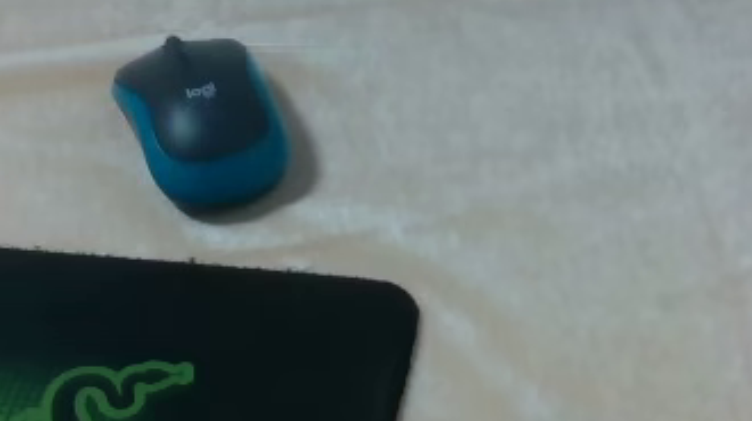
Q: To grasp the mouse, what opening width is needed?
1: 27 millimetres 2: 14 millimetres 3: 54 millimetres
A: 3
